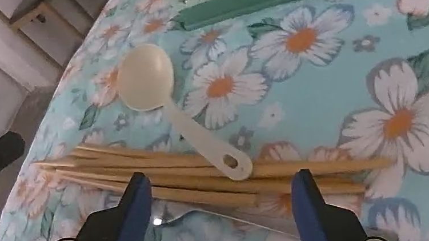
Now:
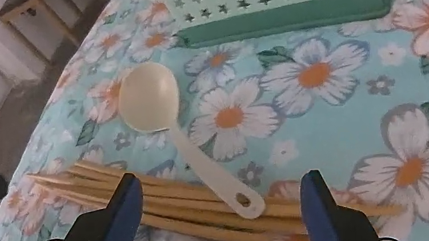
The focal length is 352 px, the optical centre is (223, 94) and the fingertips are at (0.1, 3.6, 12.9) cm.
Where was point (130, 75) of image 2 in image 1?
[127, 58]
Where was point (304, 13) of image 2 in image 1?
out of view
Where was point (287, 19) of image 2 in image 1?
out of view
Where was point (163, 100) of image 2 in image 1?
[158, 78]
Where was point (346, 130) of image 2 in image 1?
[332, 89]
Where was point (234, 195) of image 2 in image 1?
[222, 157]
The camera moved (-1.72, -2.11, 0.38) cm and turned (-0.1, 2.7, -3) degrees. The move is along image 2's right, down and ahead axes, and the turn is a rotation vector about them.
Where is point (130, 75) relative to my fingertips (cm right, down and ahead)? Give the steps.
Match in image 1: (127, 58)
Lens distortion: small
With the camera's turn undone = (127, 58) rotated by (0.1, -2.7, 3) degrees = (111, 51)
Parallax in y = 51 − 75 = -24 px
Pixels from centre = 51 − 94 = -43 px
Depth = (focal length × move down − pixels from centre × move ahead) / parallax = (352 × (-2.11) − (-43) × 0.38) / (-24) = (-742.72 − (-16.34)) / (-24) = -726.38 / (-24) = 30.3 cm
Right of the camera ≈ -8.2 cm
Down from the camera ≈ -1.7 cm
Offset = (right, down, depth) − fingertips = (-8.2, -1.7, 30.3) − (0.1, 3.6, 12.9) = (-8.3, -5.3, 17.4) cm
Between the fingers? no
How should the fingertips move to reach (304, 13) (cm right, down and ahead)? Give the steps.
Match in image 1: out of view, so can't triangulate
Depth ≈ 26.0 cm
Right of the camera ≈ 6.2 cm
Down from the camera ≈ -6.2 cm
Offset = (right, down, depth) − fingertips = (6.2, -6.2, 26.0) − (0.1, 3.6, 12.9) = (6.1, -9.8, 13.1) cm
Between the fingers? no
